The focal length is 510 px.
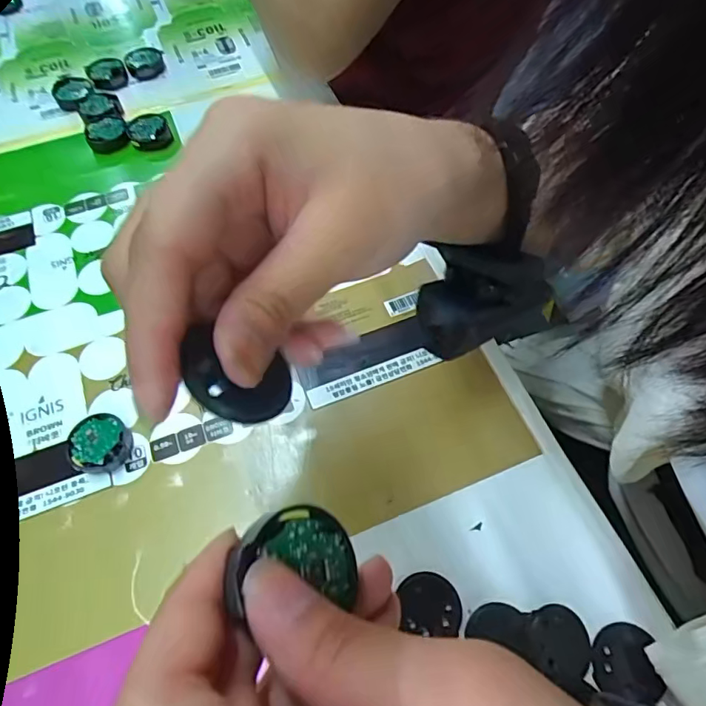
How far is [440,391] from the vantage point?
0.933 ft

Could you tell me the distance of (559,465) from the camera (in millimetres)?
257

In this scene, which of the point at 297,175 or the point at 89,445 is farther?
the point at 89,445

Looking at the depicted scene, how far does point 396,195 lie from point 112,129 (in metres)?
0.33

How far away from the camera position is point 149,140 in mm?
375

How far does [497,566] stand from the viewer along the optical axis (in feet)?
0.77

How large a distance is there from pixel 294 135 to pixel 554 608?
0.21 metres

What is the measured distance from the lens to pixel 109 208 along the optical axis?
1.140 ft

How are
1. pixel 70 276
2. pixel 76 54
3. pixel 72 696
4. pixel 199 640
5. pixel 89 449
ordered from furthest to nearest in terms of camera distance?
1. pixel 76 54
2. pixel 70 276
3. pixel 89 449
4. pixel 72 696
5. pixel 199 640

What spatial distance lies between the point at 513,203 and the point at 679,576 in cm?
20.7

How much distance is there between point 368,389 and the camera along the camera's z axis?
0.28 meters

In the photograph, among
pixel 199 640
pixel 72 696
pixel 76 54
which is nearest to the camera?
pixel 199 640

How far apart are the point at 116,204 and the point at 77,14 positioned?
27.0cm

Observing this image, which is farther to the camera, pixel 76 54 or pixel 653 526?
pixel 76 54

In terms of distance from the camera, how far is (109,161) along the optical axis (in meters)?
0.37

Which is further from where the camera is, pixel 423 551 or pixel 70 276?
pixel 70 276

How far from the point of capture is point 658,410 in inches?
7.53

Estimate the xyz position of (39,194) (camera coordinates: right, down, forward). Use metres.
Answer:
(-0.220, -0.111, 0.359)

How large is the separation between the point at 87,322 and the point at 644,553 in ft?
1.11

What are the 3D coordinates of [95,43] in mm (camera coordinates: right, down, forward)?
(-226, -272, 449)

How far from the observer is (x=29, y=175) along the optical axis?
0.36 metres

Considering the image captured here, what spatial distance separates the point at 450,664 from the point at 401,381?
202 mm

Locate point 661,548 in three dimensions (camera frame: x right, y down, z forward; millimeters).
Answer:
(160, 101, 266)
